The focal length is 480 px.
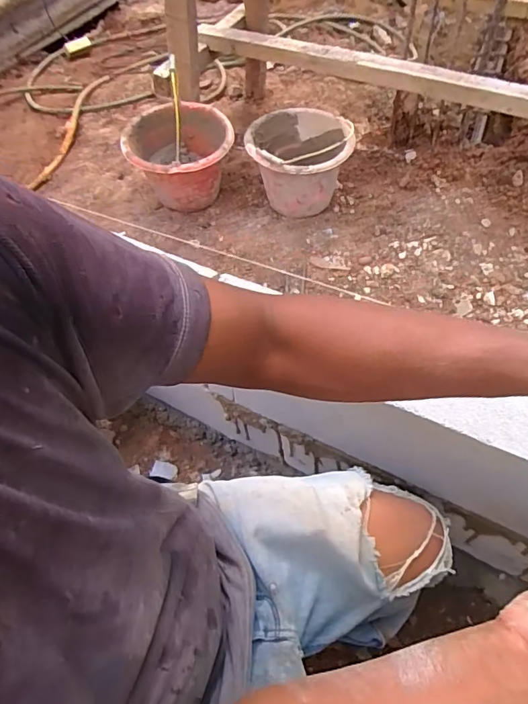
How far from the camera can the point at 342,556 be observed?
1.782 feet

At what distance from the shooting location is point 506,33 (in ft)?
6.688

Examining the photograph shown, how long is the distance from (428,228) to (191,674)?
49.57 inches

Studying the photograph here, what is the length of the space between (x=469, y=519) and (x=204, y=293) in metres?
0.602

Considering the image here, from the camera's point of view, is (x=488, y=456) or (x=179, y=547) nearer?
(x=179, y=547)

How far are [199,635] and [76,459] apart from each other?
0.681 ft

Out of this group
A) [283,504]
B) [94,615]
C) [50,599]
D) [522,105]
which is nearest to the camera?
[50,599]

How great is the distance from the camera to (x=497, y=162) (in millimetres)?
1453

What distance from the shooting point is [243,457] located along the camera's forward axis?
987 millimetres

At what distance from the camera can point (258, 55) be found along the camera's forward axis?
58.62 inches

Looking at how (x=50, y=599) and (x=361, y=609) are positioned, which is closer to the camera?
(x=50, y=599)

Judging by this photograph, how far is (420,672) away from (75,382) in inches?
11.58

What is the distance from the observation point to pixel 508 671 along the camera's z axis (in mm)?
299

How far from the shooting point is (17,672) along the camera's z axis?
0.697 feet

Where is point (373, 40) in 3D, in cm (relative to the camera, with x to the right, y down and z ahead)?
(52.6, -149.2, 227.9)

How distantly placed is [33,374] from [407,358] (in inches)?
9.18

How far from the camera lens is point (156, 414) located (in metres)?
1.060

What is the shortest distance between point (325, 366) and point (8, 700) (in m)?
0.255

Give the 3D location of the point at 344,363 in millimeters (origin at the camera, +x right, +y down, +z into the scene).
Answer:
(58, 8, 345)

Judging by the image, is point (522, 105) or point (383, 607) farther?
point (522, 105)

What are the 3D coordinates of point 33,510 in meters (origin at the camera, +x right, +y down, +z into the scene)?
(-0.106, 0.073, 0.219)

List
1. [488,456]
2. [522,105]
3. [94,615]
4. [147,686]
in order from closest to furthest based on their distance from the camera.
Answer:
[94,615] < [147,686] < [488,456] < [522,105]

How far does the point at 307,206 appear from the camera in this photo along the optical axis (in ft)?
4.561
